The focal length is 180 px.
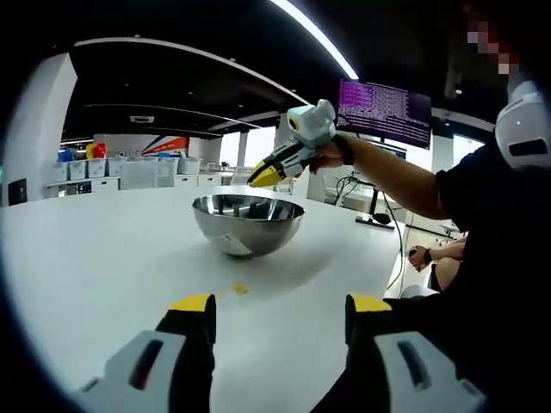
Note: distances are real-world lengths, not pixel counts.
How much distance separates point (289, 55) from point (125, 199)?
3.00 metres

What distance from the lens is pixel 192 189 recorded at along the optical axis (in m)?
0.98

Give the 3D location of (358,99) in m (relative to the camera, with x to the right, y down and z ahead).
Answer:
(0.458, -0.660, 0.867)

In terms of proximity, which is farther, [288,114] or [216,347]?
[288,114]

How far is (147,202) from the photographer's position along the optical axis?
57.8 cm

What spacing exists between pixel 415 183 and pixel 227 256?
387mm

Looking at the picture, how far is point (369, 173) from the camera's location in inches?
13.04

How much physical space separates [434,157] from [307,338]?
16.705ft

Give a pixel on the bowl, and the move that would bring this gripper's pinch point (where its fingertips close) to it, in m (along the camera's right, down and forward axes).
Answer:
(247, 222), offset (-0.041, -0.035, 0.106)

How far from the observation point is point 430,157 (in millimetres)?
3224

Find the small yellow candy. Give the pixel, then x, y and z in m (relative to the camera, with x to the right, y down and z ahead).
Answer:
(240, 288), at (-0.054, 0.103, 0.220)

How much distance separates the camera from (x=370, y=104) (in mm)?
851

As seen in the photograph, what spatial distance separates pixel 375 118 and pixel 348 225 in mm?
727

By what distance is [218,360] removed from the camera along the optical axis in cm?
10.9

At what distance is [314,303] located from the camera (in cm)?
20.8

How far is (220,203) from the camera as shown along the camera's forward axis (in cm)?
35.1

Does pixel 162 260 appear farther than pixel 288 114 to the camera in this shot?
No

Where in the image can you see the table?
(103, 258)

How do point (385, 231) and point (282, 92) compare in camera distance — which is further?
point (282, 92)

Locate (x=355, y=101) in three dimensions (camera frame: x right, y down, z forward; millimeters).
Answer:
(443, -649, 876)
